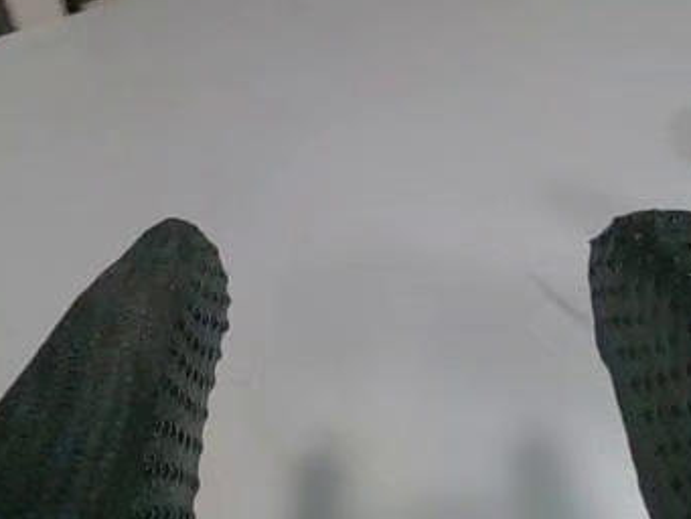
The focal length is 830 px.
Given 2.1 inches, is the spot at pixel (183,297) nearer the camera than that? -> no
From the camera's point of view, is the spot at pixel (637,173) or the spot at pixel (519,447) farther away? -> spot at pixel (637,173)
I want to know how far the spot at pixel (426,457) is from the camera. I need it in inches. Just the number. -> 9.3
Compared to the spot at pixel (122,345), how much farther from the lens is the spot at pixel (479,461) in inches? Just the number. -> 6.2
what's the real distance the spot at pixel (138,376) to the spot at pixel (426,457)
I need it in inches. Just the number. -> 6.9
